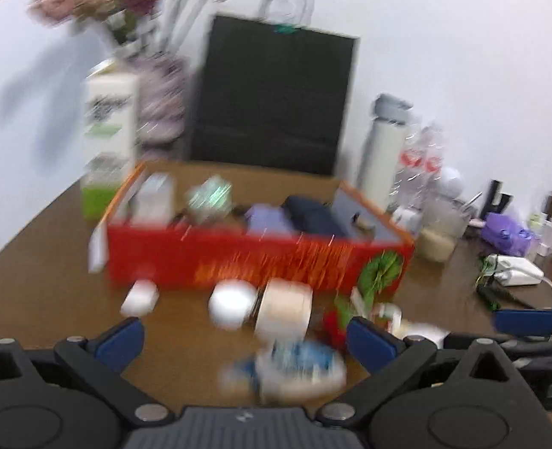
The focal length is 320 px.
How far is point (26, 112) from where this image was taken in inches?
19.88

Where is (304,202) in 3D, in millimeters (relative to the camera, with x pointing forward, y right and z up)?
(490, 43, 34)

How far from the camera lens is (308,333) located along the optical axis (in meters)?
0.278

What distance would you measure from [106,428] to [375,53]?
28.45 inches

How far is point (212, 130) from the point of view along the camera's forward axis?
505 millimetres

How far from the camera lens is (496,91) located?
660mm

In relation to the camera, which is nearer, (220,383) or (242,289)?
(220,383)

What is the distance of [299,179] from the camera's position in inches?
20.35

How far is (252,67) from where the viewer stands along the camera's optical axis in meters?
0.477

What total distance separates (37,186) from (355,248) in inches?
26.86

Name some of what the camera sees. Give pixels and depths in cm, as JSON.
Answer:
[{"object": "tape roll", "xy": [285, 308], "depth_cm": 25.7}, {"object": "blurred blue-white packet", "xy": [293, 368], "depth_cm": 22.3}]

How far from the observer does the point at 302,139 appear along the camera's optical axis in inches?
20.94

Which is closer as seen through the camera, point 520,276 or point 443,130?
point 520,276

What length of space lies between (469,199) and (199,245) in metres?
0.808

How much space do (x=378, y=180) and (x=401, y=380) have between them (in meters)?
0.495

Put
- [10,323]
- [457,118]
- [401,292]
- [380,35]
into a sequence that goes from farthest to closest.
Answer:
[457,118] > [380,35] > [401,292] > [10,323]

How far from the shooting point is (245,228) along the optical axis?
17.71 inches

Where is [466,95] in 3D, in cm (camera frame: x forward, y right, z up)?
(65.4, 48.7, 32.9)
